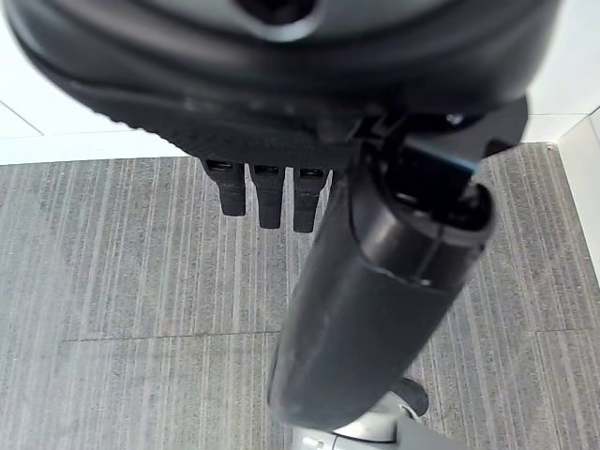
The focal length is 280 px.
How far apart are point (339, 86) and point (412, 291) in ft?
0.156

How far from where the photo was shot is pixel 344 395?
0.103 metres

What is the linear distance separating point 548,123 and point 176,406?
1006 millimetres

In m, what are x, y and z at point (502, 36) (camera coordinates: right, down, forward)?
(0.029, -0.031, 0.043)

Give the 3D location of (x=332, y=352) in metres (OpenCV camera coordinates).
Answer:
(0.006, 0.036, 0.089)

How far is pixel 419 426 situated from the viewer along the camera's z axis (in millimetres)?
232

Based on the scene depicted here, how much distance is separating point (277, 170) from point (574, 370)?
0.742 meters

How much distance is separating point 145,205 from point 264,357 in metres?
0.454

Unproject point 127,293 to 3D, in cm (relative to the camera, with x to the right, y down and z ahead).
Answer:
(-40.5, 12.4, 61.8)

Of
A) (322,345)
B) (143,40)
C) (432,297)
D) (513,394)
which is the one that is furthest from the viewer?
(513,394)

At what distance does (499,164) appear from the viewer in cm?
69.0

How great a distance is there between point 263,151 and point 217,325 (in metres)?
0.592

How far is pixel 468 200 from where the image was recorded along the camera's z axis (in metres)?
0.062

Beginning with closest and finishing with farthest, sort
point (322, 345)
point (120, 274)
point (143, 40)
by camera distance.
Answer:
1. point (143, 40)
2. point (322, 345)
3. point (120, 274)

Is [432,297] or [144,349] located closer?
[432,297]

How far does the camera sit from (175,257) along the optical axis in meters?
0.640

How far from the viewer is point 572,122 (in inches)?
25.53

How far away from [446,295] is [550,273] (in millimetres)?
723

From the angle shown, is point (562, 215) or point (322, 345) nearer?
point (322, 345)

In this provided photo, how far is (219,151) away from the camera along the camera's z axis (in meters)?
0.076

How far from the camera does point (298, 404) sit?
4.48 inches

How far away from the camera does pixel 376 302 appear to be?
73 millimetres
